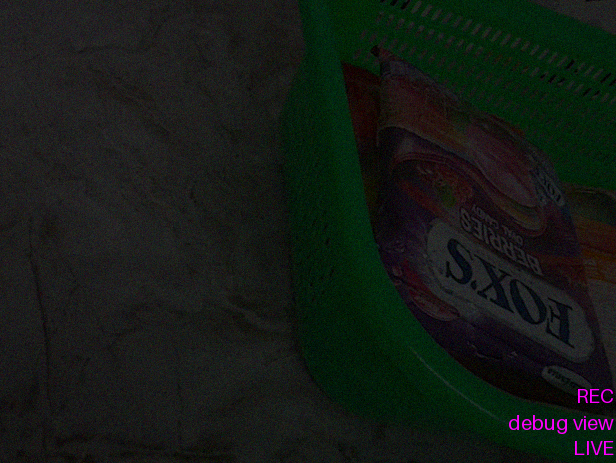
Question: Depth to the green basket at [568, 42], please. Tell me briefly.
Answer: I'd say 0.410 metres.

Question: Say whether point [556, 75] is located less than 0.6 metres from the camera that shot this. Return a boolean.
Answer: true

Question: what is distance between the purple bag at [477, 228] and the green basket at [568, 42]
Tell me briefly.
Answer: About 0.176 metres, straight-line.

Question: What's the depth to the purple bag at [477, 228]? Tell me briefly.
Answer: Estimated at 0.294 metres.

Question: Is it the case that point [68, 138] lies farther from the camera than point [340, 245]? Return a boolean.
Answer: true

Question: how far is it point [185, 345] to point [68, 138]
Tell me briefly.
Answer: It's about 0.120 metres.

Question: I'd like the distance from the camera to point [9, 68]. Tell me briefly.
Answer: The camera is 0.289 metres from point [9, 68].

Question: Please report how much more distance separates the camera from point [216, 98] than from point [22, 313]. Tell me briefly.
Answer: The gap is 0.133 metres.

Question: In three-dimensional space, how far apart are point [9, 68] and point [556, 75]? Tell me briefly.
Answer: Approximately 0.342 metres.

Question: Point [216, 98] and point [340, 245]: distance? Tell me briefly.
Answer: Best guess: 0.179 metres.

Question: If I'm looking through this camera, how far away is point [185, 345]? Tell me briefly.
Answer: 0.269 metres.

